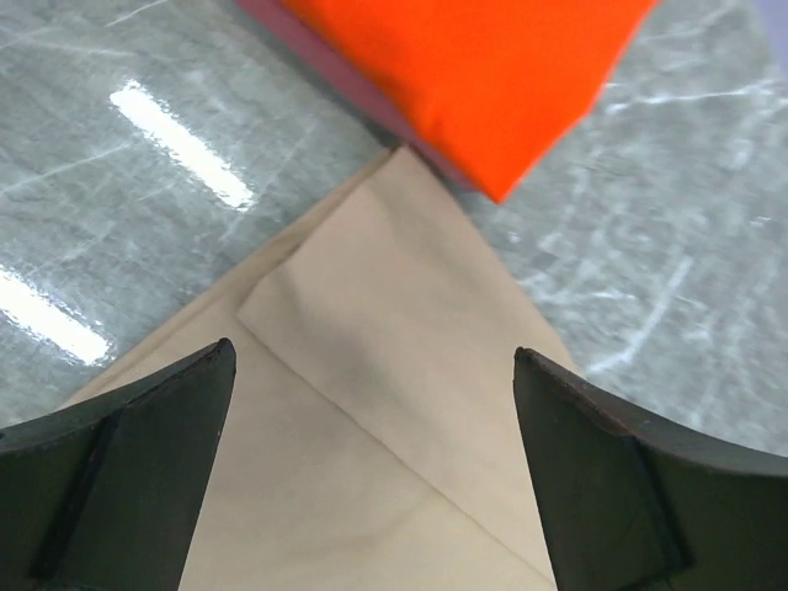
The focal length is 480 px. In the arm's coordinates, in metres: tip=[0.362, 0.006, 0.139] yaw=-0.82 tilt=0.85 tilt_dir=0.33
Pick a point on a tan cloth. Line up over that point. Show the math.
Tan cloth: at (371, 470)
Spot straight below the gripper: (286, 303)
Offset right in the picture ~ 0.051 m
Offset up in the picture ~ -0.109 m
Picture right, in the arm's axes = (cos(yaw), sin(yaw)) = (cos(-0.82), sin(-0.82)) = (0.682, -0.731)
Picture up, in the arm's axes = (-sin(yaw), cos(yaw)) = (0.731, 0.682)
Move = offset right * picture right + offset up * picture up = 0.051 * (0.682, -0.731) + (-0.109) * (0.731, 0.682) = (-0.045, -0.112) m
Goal = tip + move = (0.362, 0.006) + (-0.045, -0.112) = (0.317, -0.106) m
Distance to move = sqrt((-0.045)**2 + (-0.112)**2) = 0.121 m
Lined up to begin with (within 0.02 m)? 0.121 >= 0.02, so no
